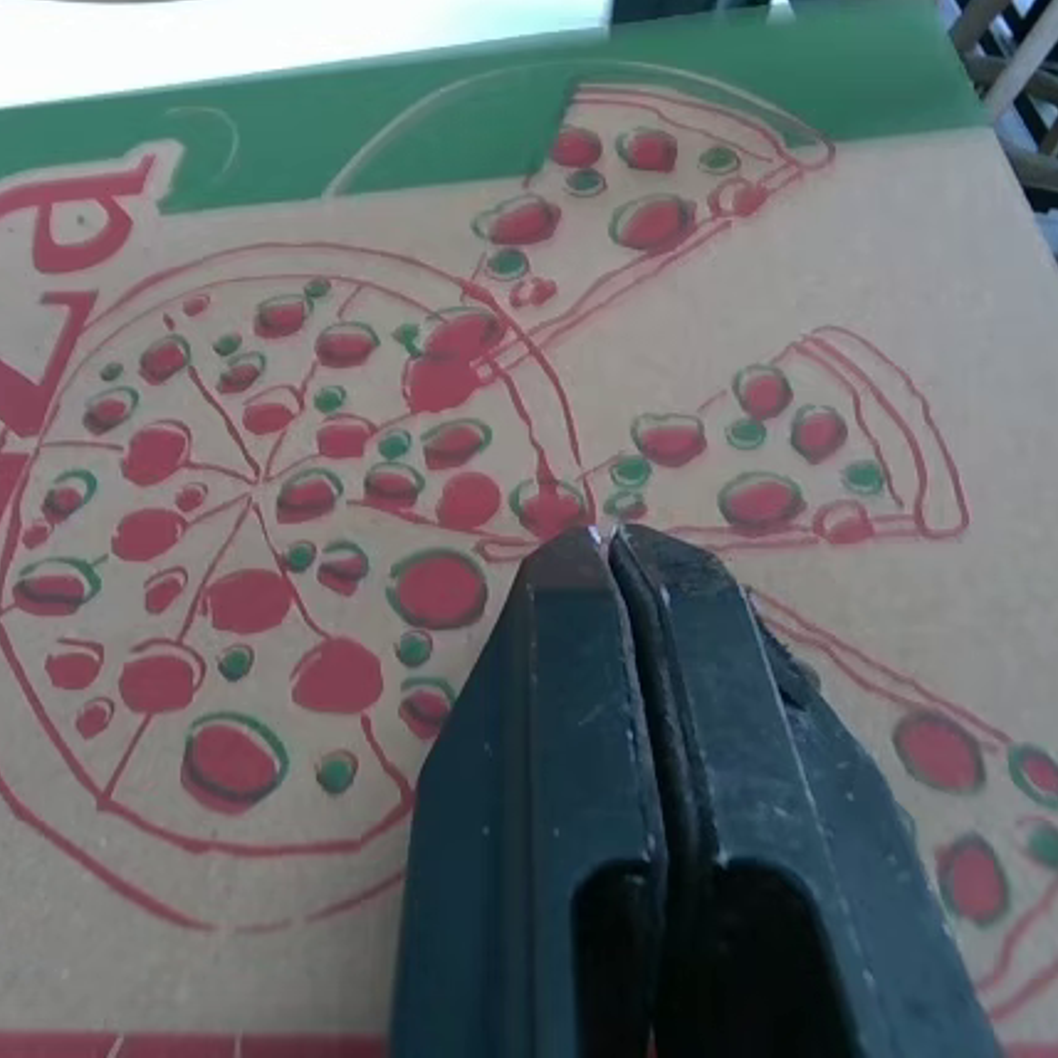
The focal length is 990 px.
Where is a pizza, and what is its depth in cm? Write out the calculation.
Position in the image: (819, 446)
Edges: (617, 452), (935, 428)
Span in the image = sqrt((935 - 617)^2 + (452 - 428)^2) = 319 px
Real span: about 3.7 cm
Depth = focal length * real span / span in the image = 990 * 3.7 / 319 = 11.5 cm
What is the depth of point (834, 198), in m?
0.139
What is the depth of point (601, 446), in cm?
11.9
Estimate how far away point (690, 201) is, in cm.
14.4
